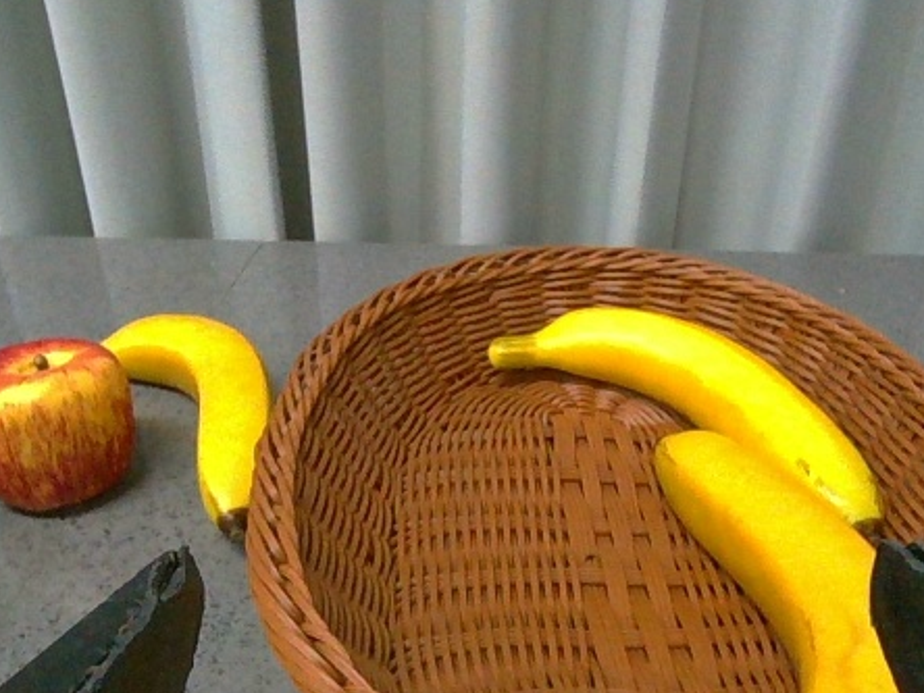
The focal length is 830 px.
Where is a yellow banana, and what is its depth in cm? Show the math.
Position in the image: (666, 358)
Edges: (549, 324), (864, 462)
Span in pixels = sqrt((864 - 549)^2 + (462 - 324)^2) = 344 px
True span: about 15.8 cm
Depth = focal length * true span / span in pixels = 830 * 15.8 / 344 = 38.1 cm
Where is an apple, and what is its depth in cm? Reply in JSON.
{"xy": [42, 402], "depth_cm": 33.1}
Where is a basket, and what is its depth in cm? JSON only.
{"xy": [488, 600], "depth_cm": 29.6}
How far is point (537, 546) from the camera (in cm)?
32.2
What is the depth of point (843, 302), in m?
0.55
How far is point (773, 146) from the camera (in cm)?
62.5
